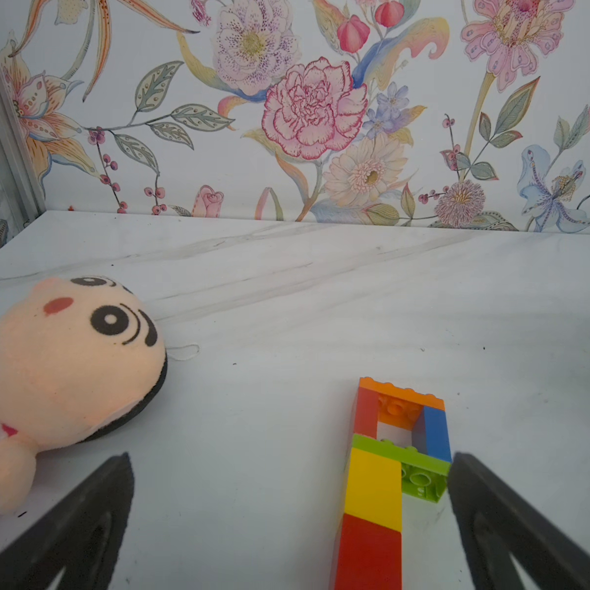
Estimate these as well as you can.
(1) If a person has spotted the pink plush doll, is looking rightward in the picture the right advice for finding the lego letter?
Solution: yes
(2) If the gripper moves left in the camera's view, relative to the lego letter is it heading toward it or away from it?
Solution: away from it
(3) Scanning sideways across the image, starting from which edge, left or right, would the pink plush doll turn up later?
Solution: right
